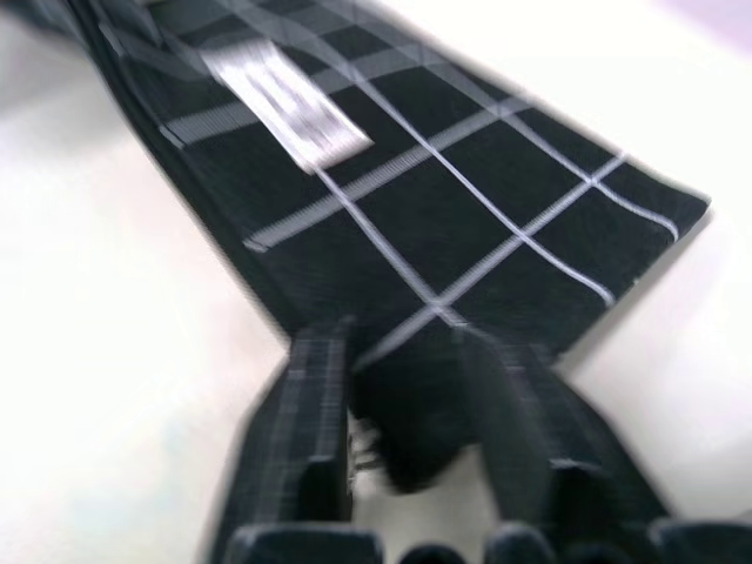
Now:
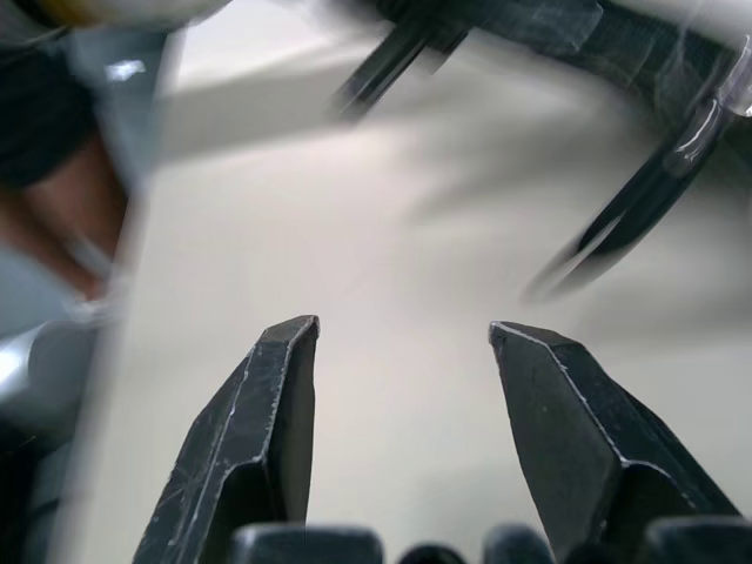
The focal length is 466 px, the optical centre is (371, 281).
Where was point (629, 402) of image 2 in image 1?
on the gripper
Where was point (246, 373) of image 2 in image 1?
on the gripper
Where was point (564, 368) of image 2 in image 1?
on the gripper
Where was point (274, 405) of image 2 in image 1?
on the gripper
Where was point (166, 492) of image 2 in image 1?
on the gripper
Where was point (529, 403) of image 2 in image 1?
on the gripper
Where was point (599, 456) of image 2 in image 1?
on the gripper
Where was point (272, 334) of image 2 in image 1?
on the gripper
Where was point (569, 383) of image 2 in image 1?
on the gripper
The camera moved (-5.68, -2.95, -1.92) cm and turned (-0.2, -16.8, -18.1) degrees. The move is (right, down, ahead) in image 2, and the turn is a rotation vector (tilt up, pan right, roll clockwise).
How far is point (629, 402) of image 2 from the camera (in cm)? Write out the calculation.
Same point in image 1: it moves with the camera, so can't triangulate
Depth ≈ 6.7 cm
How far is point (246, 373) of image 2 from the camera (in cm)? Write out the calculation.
Same point in image 1: it moves with the camera, so can't triangulate
Depth ≈ 7.0 cm
